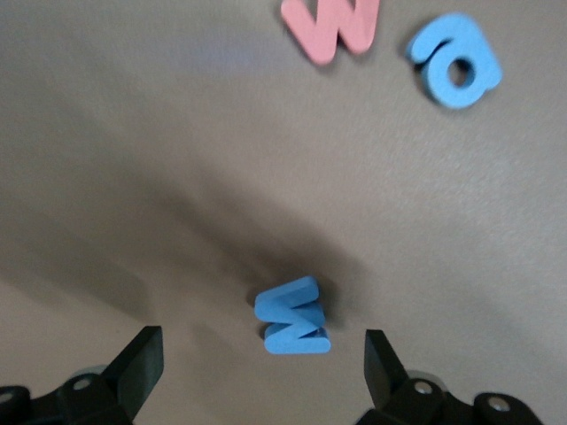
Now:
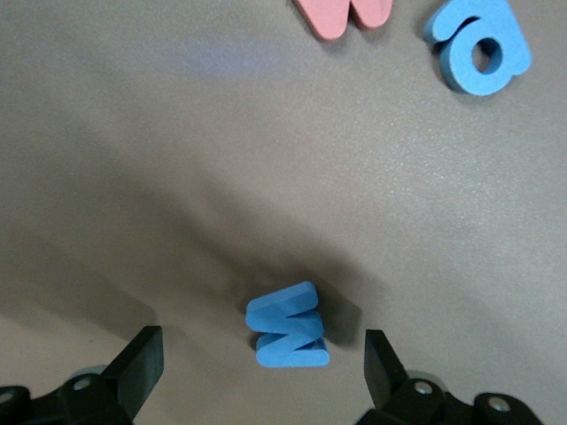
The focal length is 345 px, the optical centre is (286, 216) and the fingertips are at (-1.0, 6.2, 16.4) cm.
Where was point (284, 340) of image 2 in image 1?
[289, 329]
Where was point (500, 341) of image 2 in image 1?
[489, 329]
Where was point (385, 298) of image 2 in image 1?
[381, 291]
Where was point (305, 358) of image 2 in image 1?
[308, 345]
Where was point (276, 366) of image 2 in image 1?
[282, 352]
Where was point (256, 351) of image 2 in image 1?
[264, 339]
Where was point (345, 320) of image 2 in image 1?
[345, 310]
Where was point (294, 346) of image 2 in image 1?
[298, 335]
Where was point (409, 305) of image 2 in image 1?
[403, 297]
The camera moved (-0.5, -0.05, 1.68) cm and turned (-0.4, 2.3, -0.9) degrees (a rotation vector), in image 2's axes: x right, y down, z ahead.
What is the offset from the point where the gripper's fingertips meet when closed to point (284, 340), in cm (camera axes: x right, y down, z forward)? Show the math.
In image 1: (289, 329)
Lens distortion: small
Without the rotation = (289, 329) rotated by (0.4, -2.3, 0.9) degrees = (273, 326)
Disparity in y = 326 - 340 = -14 px
Pixels from centre = 326 - 216 = 110 px
Depth = (focal length * move down - pixels from centre * move ahead) / disparity = (345 * (-0.05) - 110 * 1.68) / (-14) = (-17.25 - 184.8) / (-14) = -202.05 / (-14) = 14.4 cm
Right of the camera = (x - centre x) * depth / focal length = (284 - 286) * 14.4 / 345 = -0.1 cm
Down from the camera = (y - centre y) * depth / focal length = (340 - 216) * 14.4 / 345 = 5.2 cm
Offset = (right, down, depth) - fingertips = (-0.1, 5.2, 14.4) - (-1.0, 6.2, 16.4) = (0.9, -1.0, -2.0) cm
Between the fingers? maybe
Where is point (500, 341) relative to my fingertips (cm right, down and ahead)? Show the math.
In image 1: (489, 329)
Lens distortion: small
Without the rotation = (489, 329) rotated by (0.4, -2.3, 0.9) degrees = (469, 327)
Disparity in x = 469 - 500 = -31 px
Pixels from centre = 469 - 286 = 183 px
Depth = (focal length * move right - pixels from centre * move ahead) / disparity = (345 * (-0.5) - 183 * 1.68) / (-31) = (-172.5 - 307.44) / (-31) = -479.94 / (-31) = 15.5 cm
Right of the camera = (x - centre x) * depth / focal length = (500 - 286) * 15.5 / 345 = 9.6 cm
Down from the camera = (y - centre y) * depth / focal length = (341 - 216) * 15.5 / 345 = 5.6 cm
Offset = (right, down, depth) - fingertips = (9.6, 5.6, 15.5) - (-1.0, 6.2, 16.4) = (10.6, -0.6, -0.9) cm
Between the fingers? no
